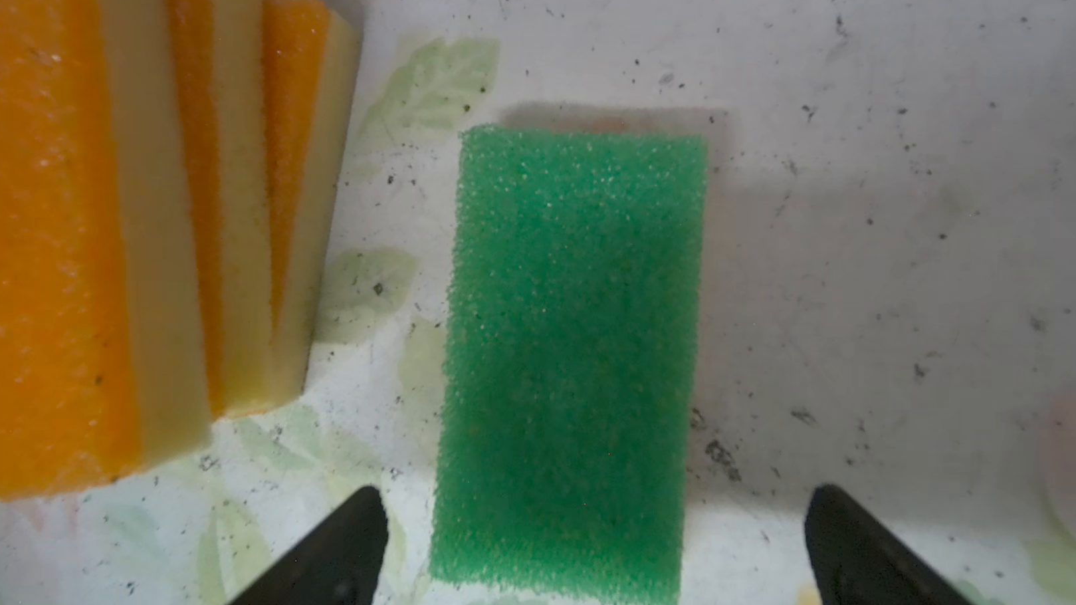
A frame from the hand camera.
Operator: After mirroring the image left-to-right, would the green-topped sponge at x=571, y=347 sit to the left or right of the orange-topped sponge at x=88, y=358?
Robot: left
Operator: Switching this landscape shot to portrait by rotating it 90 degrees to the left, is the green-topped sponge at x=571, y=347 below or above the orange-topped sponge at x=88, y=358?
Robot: above
